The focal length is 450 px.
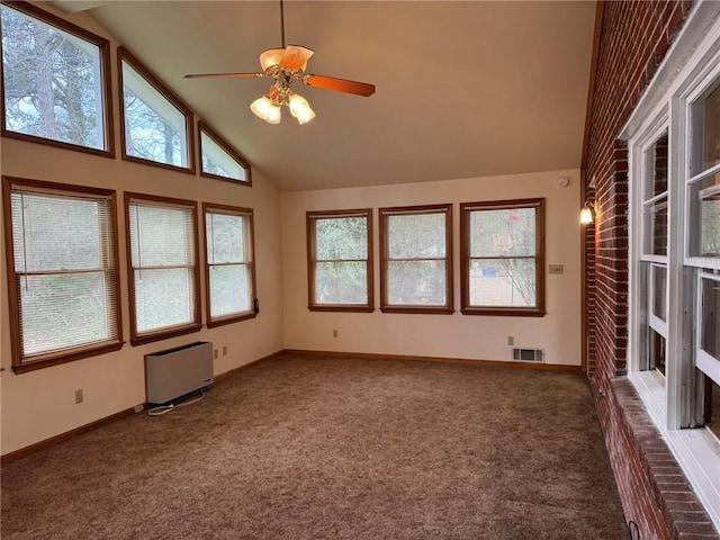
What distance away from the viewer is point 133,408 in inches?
172

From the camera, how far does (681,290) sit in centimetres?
166

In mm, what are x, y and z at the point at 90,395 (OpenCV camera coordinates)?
(-2388, 1112, 3984)

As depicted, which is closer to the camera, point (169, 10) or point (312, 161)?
point (169, 10)

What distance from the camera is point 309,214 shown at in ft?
22.2

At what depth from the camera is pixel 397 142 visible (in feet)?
17.4

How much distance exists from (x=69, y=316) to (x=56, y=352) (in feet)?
1.04

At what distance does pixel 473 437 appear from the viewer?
3.63 metres

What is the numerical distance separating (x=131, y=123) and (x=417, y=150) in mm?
3128

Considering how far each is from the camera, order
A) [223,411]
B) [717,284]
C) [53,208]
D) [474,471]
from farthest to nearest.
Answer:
[223,411] > [53,208] > [474,471] > [717,284]

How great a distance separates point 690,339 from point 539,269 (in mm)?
4145

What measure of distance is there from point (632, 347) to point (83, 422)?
428 centimetres

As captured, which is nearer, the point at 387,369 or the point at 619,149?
the point at 619,149

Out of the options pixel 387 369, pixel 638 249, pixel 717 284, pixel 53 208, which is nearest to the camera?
pixel 717 284

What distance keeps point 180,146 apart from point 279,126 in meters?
1.14

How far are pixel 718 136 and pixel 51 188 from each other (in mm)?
4283

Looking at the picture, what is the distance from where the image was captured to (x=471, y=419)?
4.02m

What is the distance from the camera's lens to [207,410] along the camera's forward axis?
443cm

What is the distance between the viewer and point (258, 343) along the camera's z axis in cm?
631

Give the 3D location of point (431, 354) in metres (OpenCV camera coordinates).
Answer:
(0.99, 1.17, 6.20)

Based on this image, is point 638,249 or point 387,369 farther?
point 387,369

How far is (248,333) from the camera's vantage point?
609cm

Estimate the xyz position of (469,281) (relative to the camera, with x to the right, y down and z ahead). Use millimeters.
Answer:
(1461, 157, 5988)
